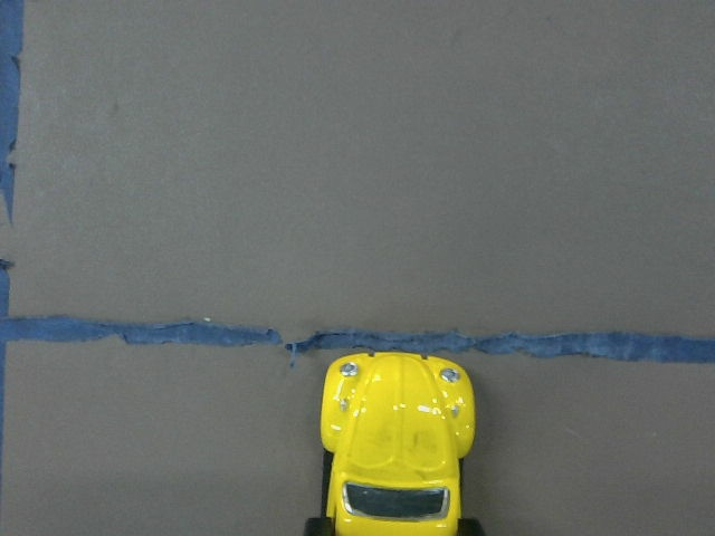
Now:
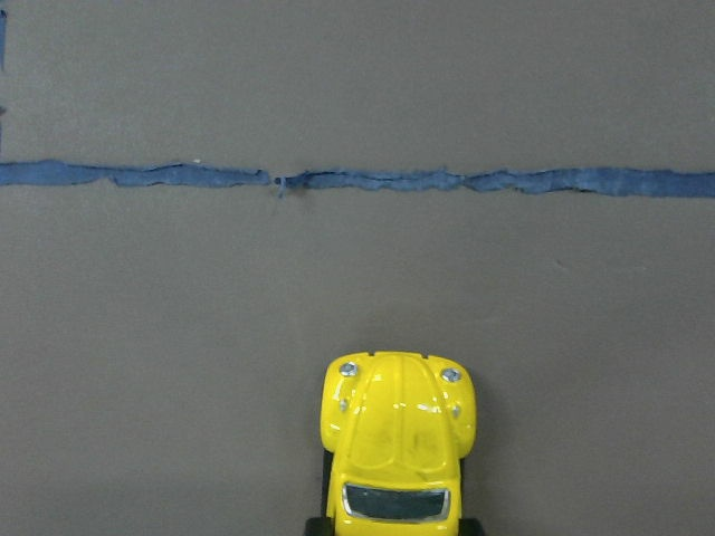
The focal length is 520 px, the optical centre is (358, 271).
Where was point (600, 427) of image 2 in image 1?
out of view
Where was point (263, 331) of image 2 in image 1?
[273, 493]
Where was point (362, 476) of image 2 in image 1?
moved
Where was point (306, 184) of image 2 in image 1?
[317, 346]
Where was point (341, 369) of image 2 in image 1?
moved
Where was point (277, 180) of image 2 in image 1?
[289, 346]
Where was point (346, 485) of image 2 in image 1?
moved
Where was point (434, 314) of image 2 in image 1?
hidden
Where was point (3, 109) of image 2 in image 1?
[12, 263]
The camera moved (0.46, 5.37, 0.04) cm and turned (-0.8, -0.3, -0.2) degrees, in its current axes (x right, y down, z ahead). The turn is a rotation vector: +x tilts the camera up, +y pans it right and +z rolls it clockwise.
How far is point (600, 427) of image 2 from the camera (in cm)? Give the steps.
Match in image 1: out of view, so can't triangulate
Estimated depth ≈ 17.2 cm
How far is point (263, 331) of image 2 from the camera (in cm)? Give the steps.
Match in image 1: (273, 493)
Lens distortion: small
Without the rotation = (273, 493) rotated by (0.8, 0.3, 0.2) degrees = (276, 484)
Disparity in y = 484 - 331 = 153 px
Pixels from centre = 484 - 271 = 213 px
Depth = (focal length · move down - pixels from centre · move ahead) / disparity = (520 · 5.37 - 213 · 0.04) / 153 = (2792.4 - 8.52) / 153 = 2783.88 / 153 = 18.2 cm
